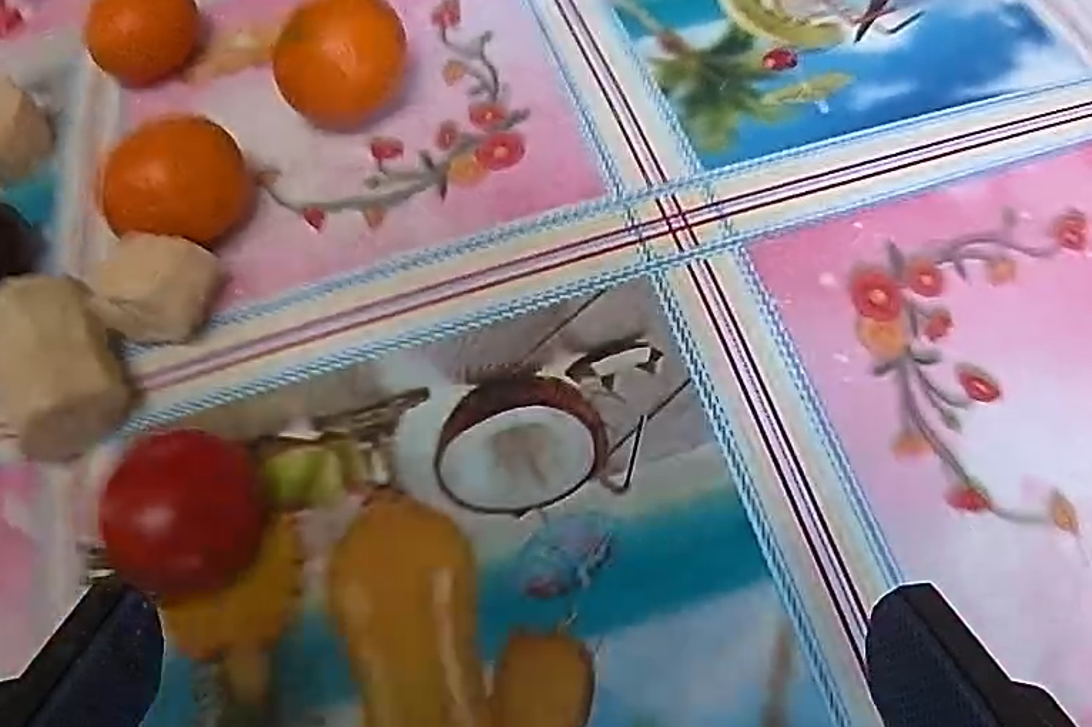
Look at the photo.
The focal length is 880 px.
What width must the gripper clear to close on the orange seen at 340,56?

1.4 inches

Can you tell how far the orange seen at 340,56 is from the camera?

7.9 inches

